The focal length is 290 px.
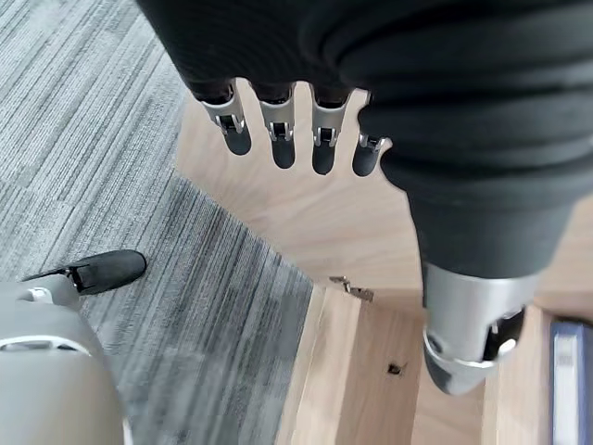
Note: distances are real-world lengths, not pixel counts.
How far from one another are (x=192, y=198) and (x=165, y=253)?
4.98 inches

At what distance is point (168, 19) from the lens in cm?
6.5

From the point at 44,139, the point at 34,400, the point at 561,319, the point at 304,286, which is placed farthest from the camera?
the point at 304,286

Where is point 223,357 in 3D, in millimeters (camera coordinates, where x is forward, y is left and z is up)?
(606, 167, -248)

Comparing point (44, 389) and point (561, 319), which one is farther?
point (561, 319)

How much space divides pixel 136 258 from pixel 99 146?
22.5cm

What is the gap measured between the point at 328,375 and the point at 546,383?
0.395m

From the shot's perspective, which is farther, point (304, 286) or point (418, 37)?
point (304, 286)

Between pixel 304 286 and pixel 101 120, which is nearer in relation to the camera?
pixel 101 120

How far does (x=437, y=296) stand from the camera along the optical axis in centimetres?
7.2

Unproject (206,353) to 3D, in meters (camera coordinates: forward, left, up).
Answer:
(0.591, 0.198, -0.234)

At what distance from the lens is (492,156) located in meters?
0.048

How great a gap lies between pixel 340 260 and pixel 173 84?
0.526m

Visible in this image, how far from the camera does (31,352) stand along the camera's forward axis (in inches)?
7.16

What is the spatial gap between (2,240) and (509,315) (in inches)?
26.44

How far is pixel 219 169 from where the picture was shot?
1.537ft

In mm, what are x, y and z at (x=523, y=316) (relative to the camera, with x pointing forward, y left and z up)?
(67, -51, -18)

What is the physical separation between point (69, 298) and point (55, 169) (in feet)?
0.844

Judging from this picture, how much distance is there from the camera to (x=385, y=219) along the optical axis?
34.0 centimetres

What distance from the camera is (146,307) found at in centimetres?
55.2

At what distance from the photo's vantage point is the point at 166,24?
6.6 centimetres

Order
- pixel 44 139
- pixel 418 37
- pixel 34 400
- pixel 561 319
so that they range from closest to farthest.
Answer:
1. pixel 418 37
2. pixel 34 400
3. pixel 561 319
4. pixel 44 139

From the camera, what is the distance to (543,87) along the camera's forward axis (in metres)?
0.042
